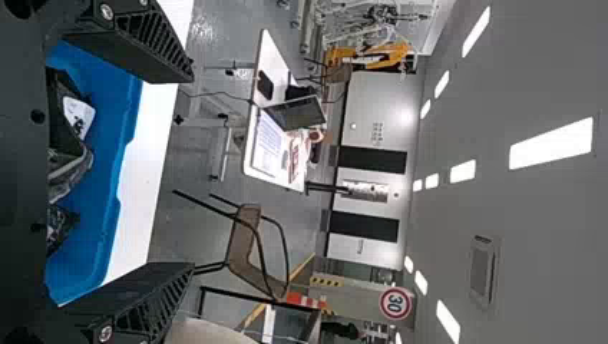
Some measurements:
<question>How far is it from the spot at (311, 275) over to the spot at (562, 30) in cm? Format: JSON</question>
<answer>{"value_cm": 716}</answer>
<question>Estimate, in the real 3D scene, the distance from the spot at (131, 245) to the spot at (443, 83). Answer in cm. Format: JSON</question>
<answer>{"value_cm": 757}</answer>
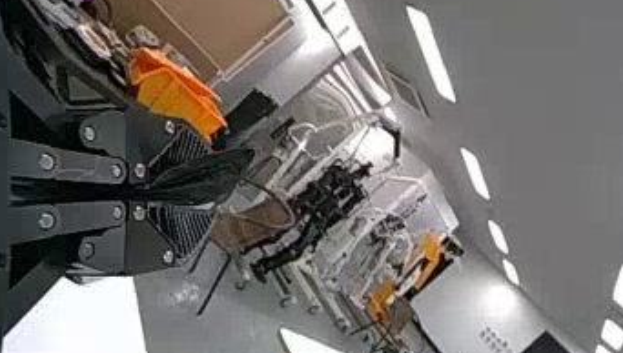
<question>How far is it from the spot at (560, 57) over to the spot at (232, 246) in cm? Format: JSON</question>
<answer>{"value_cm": 248}</answer>
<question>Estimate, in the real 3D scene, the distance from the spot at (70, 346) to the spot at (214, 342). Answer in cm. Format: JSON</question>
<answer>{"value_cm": 193}</answer>
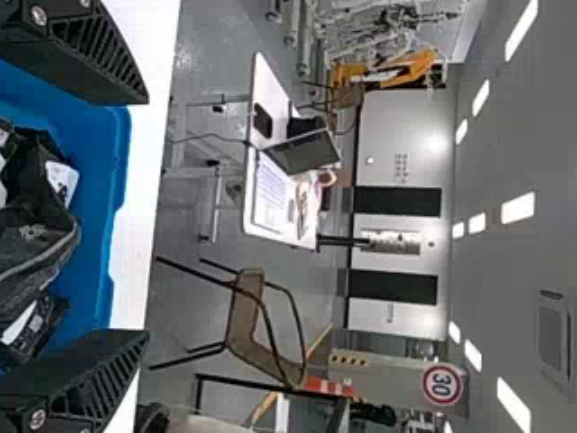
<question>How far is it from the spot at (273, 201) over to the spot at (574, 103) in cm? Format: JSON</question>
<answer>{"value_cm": 366}</answer>
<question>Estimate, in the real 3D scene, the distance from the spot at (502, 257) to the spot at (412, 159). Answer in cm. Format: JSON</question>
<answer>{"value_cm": 333}</answer>
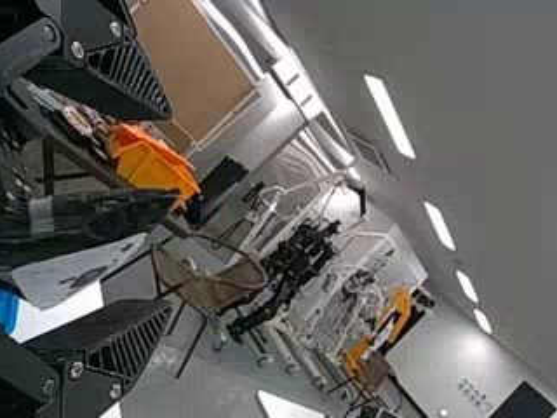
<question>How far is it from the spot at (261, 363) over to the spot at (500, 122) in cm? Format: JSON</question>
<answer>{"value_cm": 278}</answer>
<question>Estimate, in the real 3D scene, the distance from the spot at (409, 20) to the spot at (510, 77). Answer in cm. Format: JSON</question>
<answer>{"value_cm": 88}</answer>
